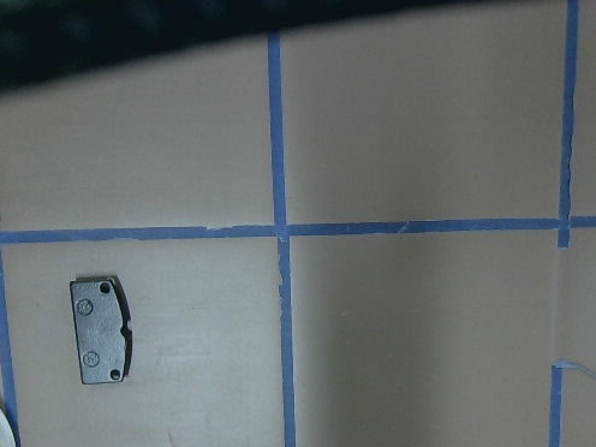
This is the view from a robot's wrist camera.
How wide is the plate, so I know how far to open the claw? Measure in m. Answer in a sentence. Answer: The width of the plate is 0.043 meters.
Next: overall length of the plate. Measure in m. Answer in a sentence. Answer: In real life, the plate is about 0.091 meters long.
